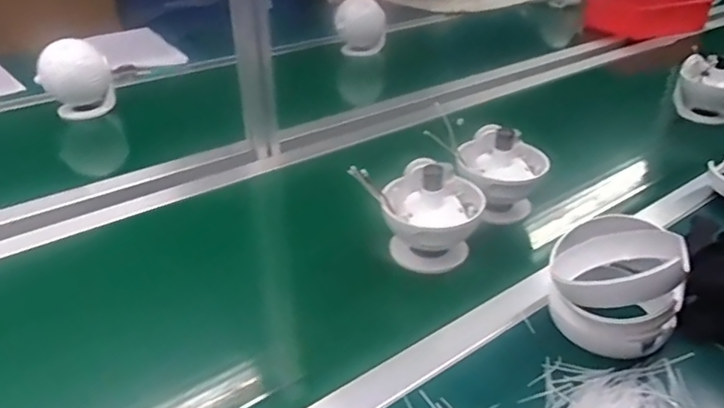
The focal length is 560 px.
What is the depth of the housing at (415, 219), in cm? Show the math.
Edges: (349, 167), (464, 260)
True size ≈ 17.4 cm
Size in the image = √((464 − 349)² + (260 − 167)²) = 148 px
Distance = focal length × true size / size in the image = 560 × 17.4 / 148 = 65.8 cm
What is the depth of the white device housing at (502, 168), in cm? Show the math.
Edges: (496, 124), (496, 224)
True size ≈ 13.4 cm
Size in the image = 224 − 124 = 100 px
Distance = focal length × true size / size in the image = 560 × 13.4 / 100 = 75.0 cm
